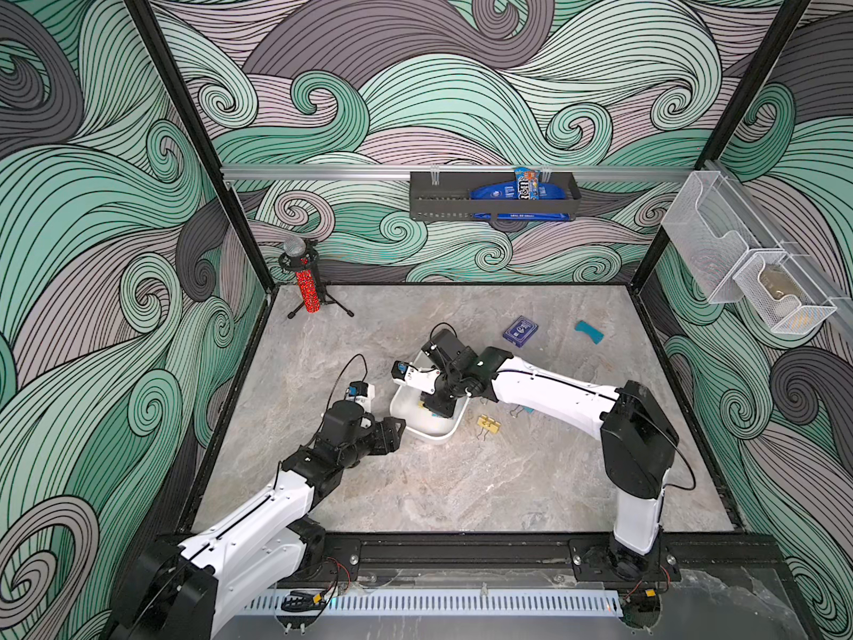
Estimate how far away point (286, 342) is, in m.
1.090
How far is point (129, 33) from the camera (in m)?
0.722
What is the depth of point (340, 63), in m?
0.810
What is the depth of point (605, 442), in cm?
48.0
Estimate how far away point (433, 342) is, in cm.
68.3
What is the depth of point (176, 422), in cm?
84.1
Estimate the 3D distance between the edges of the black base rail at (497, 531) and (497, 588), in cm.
9.4
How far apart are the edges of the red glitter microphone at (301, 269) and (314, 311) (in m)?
0.130
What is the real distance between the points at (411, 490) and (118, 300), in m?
0.670
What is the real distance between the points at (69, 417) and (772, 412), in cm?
125.7
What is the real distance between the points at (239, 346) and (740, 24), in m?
1.359
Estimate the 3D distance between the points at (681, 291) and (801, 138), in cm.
43.1
